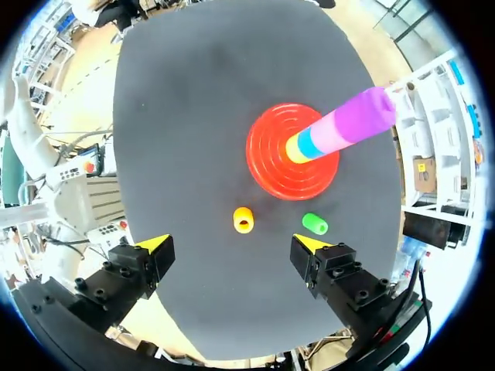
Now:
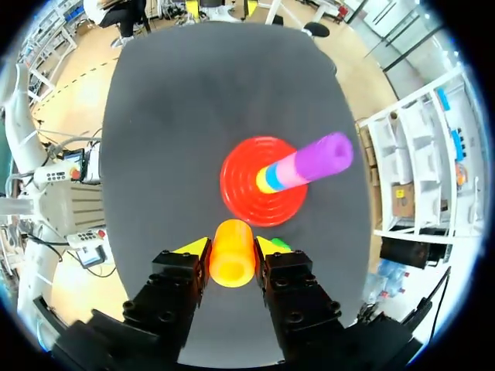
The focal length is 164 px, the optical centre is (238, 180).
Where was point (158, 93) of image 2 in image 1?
[167, 74]
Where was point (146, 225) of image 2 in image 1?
[169, 210]
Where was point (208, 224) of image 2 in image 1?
[237, 203]
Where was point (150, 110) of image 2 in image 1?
[161, 90]
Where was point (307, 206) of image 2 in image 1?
[339, 177]
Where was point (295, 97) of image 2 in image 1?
[313, 63]
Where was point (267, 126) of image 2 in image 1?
[290, 93]
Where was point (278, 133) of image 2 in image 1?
[300, 99]
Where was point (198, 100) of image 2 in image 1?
[212, 74]
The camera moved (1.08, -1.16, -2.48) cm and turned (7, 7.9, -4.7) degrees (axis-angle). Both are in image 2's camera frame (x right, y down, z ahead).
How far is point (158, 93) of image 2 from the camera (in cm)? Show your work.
Same point in image 1: (167, 74)
Lens distortion: too large to triangulate
Estimated depth: about 30.7 cm
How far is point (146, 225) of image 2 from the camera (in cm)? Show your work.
Same point in image 1: (169, 210)
Lens distortion: too large to triangulate
Estimated depth: about 28.0 cm
